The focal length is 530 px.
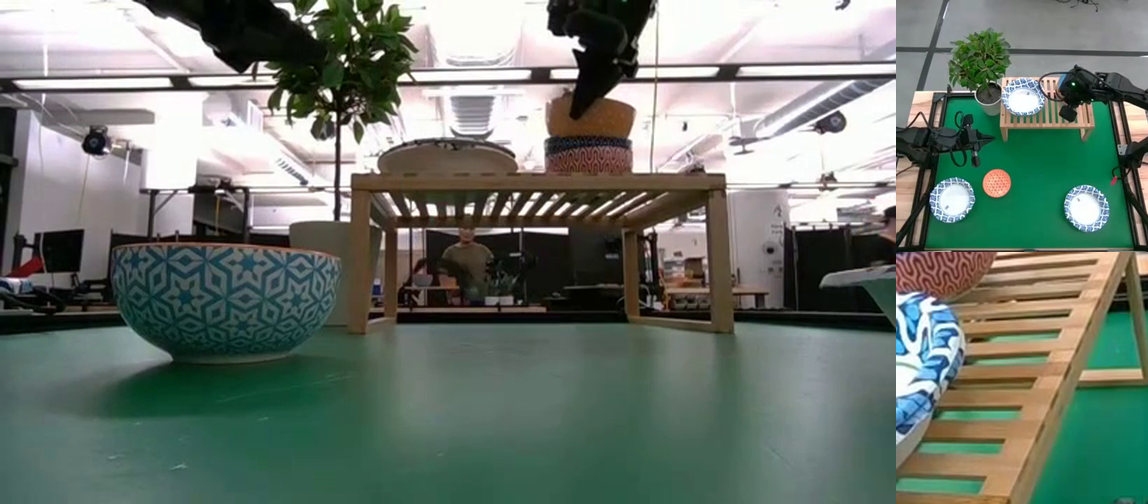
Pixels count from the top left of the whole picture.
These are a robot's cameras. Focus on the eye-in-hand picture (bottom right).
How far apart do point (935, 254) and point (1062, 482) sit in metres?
0.230

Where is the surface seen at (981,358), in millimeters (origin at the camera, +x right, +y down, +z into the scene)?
(-25, -12, 358)

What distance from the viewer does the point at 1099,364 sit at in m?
0.633

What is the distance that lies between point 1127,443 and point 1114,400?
0.073m

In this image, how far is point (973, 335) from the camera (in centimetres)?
38.6

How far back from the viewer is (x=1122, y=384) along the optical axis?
1.918ft

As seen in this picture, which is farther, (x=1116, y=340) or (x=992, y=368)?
(x=1116, y=340)

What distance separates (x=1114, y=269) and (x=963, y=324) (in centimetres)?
13.1

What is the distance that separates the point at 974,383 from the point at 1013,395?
1.45 inches

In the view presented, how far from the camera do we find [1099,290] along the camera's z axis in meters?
0.397

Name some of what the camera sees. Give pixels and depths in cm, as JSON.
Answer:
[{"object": "red patterned bowl", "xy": [929, 264], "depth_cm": 39.6}]

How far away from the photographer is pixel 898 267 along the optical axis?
39.5 cm

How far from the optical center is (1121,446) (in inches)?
19.93

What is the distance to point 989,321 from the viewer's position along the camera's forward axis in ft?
1.306

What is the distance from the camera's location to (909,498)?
25.9 cm

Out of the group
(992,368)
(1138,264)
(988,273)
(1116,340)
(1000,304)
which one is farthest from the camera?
(1138,264)

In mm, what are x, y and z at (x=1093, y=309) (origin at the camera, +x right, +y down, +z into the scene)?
(51, -48, 374)

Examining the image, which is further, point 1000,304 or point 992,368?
point 1000,304
